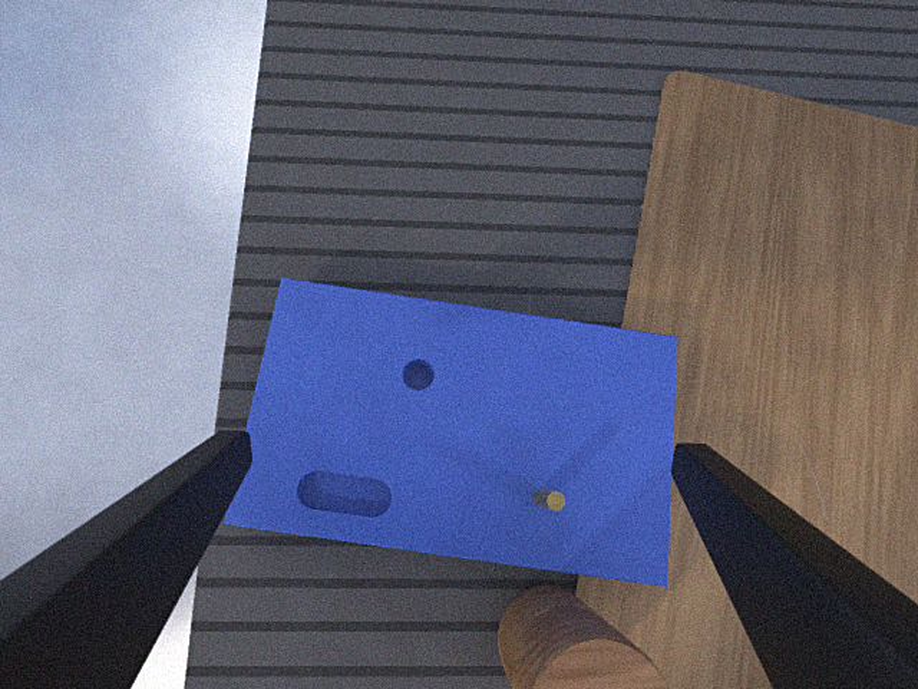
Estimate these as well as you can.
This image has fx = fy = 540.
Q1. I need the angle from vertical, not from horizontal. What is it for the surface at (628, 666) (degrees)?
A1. 90 deg

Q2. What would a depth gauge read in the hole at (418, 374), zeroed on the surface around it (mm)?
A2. 7 mm

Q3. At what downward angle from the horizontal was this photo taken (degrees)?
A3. 76 deg

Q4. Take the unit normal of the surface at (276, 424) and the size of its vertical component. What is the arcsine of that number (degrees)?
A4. 90 deg

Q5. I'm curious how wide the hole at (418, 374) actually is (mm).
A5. 11 mm

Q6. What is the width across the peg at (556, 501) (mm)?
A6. 5 mm

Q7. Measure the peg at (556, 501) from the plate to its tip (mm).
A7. 23 mm

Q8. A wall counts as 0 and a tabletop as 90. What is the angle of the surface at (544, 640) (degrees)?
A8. 0 deg

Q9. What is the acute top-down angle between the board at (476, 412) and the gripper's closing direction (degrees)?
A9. 6 deg

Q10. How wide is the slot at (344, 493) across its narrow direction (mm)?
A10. 12 mm

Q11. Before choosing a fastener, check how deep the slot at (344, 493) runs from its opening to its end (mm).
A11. 4 mm

